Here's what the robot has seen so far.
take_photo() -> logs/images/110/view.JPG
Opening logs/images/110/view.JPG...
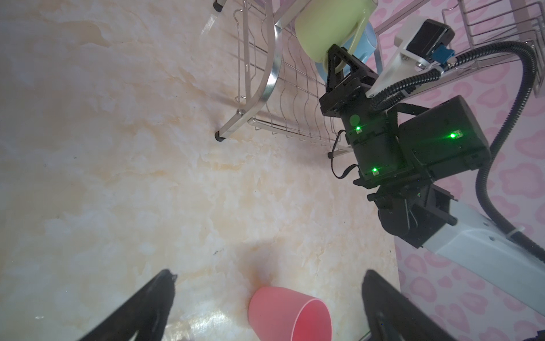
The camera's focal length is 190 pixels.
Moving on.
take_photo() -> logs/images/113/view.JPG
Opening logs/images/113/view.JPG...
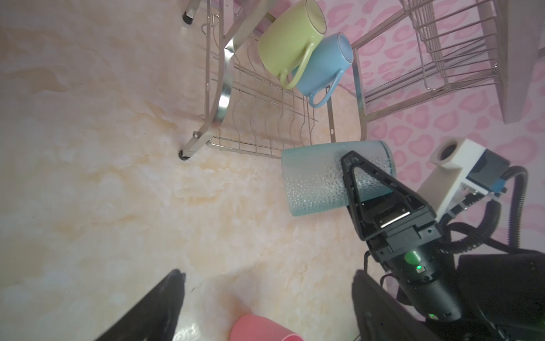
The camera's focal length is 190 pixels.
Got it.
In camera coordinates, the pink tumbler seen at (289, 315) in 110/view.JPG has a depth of 0.232 m.
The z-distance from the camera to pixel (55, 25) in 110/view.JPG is 0.200 m.
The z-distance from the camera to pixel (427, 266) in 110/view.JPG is 0.683 m.
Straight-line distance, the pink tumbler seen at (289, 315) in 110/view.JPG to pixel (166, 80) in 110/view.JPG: 0.330 m.
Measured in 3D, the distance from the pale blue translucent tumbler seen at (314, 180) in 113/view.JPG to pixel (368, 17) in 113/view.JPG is 0.484 m.
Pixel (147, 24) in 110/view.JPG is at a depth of 0.263 m.
